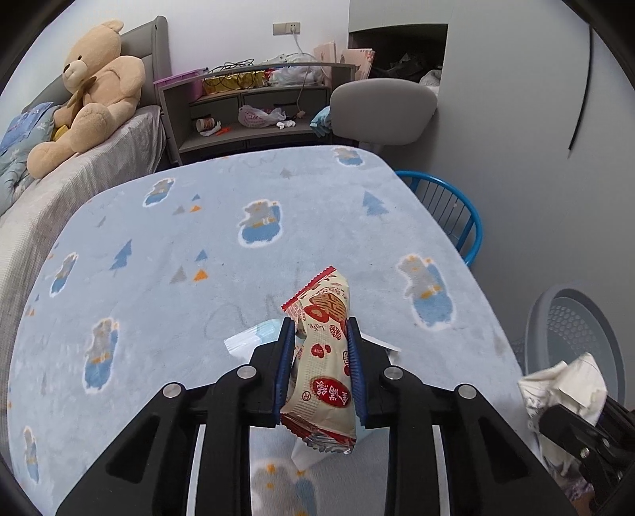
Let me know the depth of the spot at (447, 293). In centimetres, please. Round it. 22 cm
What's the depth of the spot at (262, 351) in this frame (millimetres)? 92 mm
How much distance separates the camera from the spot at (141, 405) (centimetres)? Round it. 14 cm
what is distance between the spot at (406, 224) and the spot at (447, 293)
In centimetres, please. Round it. 11 cm
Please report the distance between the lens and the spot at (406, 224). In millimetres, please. 291 mm
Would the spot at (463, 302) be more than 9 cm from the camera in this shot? yes
